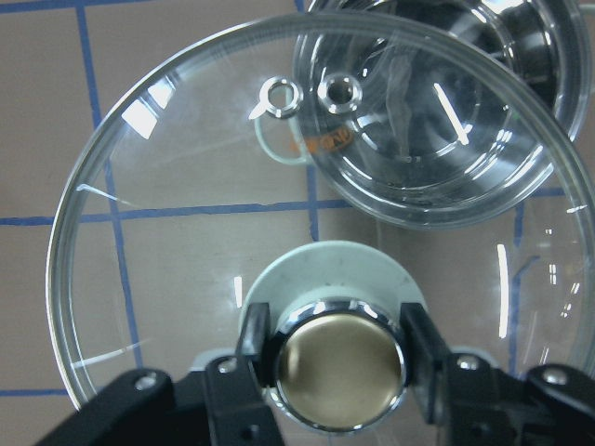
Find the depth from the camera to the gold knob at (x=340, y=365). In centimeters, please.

Roughly 12.9 cm from the viewpoint.

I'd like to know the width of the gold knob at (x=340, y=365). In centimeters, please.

3.6 cm wide.

